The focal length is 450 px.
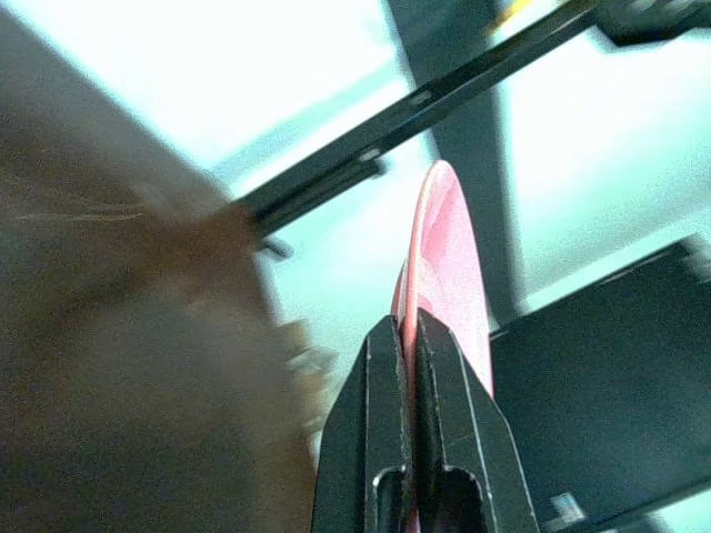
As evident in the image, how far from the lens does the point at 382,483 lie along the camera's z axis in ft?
0.21

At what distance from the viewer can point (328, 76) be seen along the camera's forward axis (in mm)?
876

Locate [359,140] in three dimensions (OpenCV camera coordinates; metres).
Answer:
(0.001, -0.224, 0.818)

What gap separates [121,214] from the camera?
0.33m

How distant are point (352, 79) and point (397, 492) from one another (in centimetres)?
93.0

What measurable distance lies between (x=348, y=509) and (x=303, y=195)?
0.80m

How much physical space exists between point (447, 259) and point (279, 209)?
2.242ft

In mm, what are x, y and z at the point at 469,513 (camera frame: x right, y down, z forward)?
(17, 38, 66)

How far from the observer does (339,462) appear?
7.0cm

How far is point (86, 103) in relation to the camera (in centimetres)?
35.9

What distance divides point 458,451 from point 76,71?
17.07 inches

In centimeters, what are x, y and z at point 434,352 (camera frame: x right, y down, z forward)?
(1.5, 1.7, 8.6)

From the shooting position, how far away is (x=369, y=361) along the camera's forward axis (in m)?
0.09

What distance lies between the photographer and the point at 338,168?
2.702 ft

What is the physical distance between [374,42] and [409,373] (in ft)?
2.92

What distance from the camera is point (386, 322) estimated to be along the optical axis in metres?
0.10

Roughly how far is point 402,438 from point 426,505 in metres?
0.01

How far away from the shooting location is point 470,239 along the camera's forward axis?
21.4 centimetres
